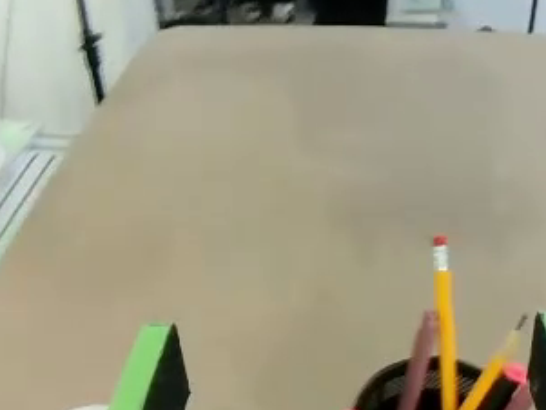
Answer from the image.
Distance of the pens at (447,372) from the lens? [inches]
approximately 12.2 inches
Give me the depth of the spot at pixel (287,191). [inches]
approximately 23.5 inches
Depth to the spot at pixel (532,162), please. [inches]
approximately 23.6 inches
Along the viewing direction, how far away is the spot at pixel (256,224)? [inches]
approximately 22.3 inches
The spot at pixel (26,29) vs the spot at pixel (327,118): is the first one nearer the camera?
no
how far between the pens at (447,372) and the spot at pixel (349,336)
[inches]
approximately 6.2 inches
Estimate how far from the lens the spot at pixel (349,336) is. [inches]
approximately 18.3 inches
